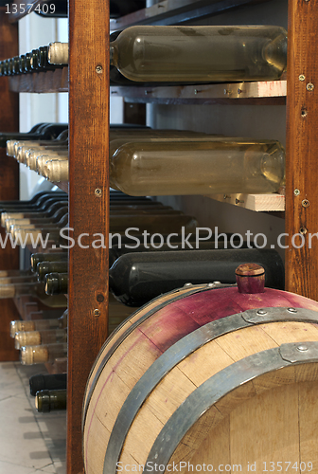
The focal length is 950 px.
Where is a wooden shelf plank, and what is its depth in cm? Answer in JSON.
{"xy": [207, 93], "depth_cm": 129.4}
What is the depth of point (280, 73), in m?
1.201
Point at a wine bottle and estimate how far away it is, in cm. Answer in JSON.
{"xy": [176, 271], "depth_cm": 119.7}
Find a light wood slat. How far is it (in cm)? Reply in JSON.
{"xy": [253, 201], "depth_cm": 118.6}
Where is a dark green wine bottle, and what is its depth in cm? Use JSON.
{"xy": [47, 382], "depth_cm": 134.4}
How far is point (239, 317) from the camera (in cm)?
99.0
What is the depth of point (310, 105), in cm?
116.7
